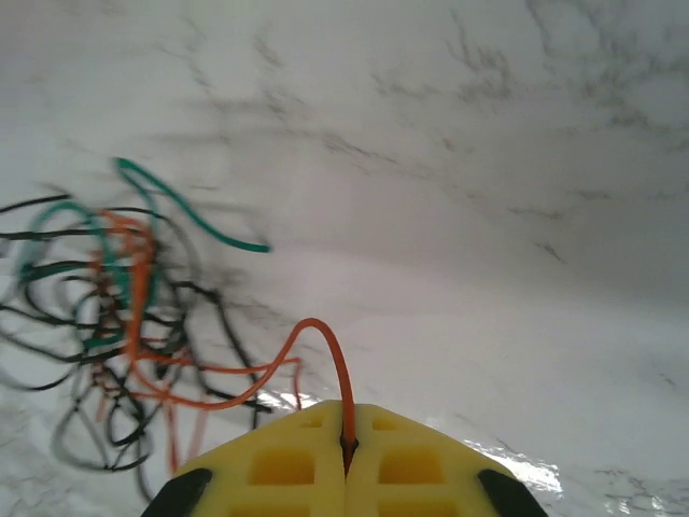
What's the depth to point x=275, y=275?
Answer: 17.9 cm
point x=650, y=313 further from lens than point x=45, y=241
Return a boolean.
Answer: false
Can you tell if point x=387, y=423 is more than 4 cm away from the camera? Return a boolean.
Answer: true
What distance is there between point x=650, y=313 and point x=202, y=39?
Answer: 20.0 cm
